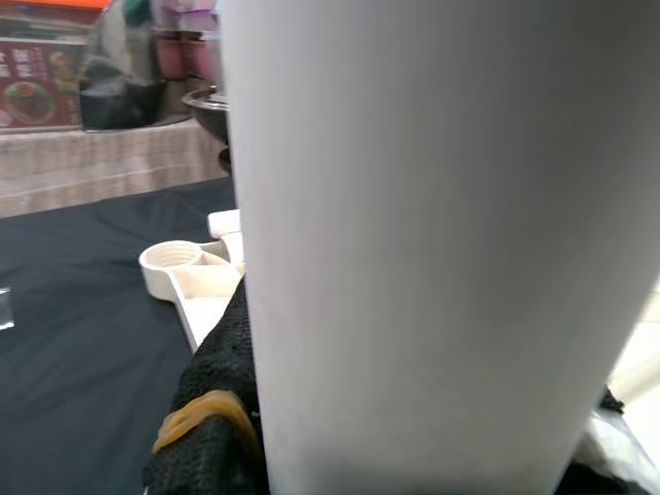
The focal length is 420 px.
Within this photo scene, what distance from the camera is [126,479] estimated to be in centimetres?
23.6

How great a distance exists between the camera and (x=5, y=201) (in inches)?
36.59

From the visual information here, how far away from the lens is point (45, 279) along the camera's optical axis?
1.346 feet

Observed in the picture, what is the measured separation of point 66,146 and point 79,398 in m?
0.880

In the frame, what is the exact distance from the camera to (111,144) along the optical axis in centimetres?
101.8

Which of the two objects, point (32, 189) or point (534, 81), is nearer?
point (534, 81)

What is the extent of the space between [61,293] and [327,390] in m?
0.422

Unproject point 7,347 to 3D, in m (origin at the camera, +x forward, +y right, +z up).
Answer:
(0.325, -0.253, -0.084)

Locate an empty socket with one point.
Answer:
(172, 260)

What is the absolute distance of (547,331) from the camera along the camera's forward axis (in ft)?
0.140

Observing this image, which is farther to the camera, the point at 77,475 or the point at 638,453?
the point at 77,475

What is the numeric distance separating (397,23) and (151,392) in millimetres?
312

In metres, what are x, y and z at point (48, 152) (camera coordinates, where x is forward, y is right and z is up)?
(0.952, -0.646, 0.200)

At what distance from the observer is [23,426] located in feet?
0.865

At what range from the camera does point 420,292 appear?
0.043 m

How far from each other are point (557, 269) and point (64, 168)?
3.777ft

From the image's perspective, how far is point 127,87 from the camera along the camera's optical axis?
1.023 m

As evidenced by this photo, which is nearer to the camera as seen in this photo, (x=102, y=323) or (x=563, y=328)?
(x=563, y=328)
